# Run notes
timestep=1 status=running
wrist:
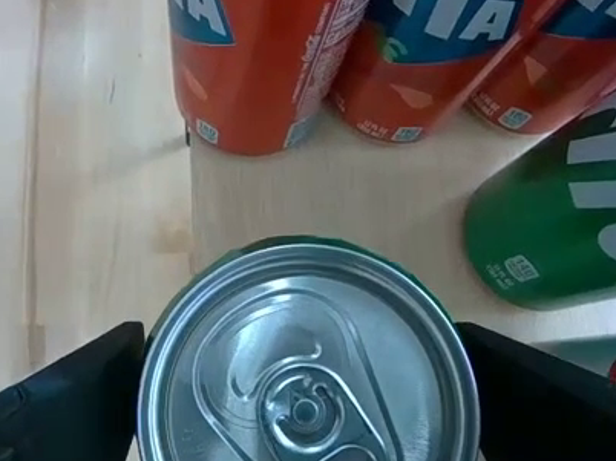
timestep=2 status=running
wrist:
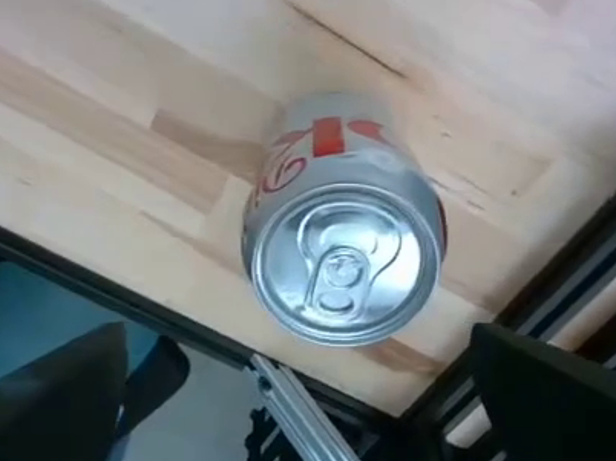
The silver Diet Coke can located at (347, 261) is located 48 mm from the end effector's fingertips.
